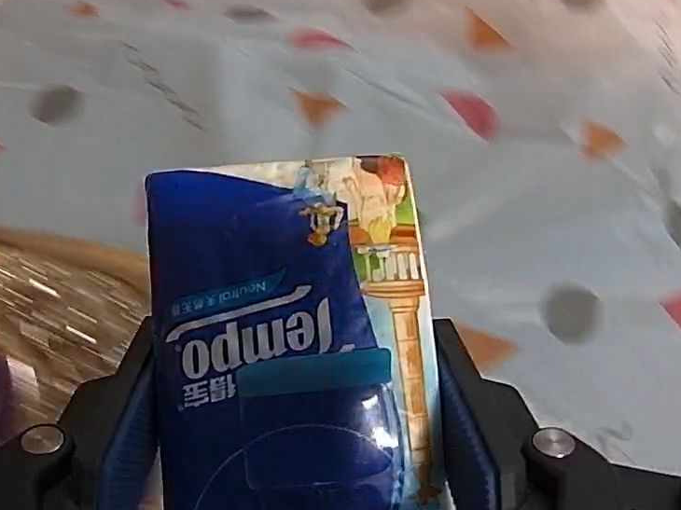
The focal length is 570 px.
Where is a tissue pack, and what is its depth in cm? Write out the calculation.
Pixel: (296, 356)
Opposite edges: (154, 364), (435, 340)
Size in the image = √((435 − 154)² + (364 − 340)²) = 282 px
True size ≈ 5.1 cm
Distance = focal length × true size / size in the image = 570 × 5.1 / 282 = 10.3 cm
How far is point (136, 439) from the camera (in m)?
0.087
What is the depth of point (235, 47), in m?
0.359
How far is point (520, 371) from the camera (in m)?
0.242
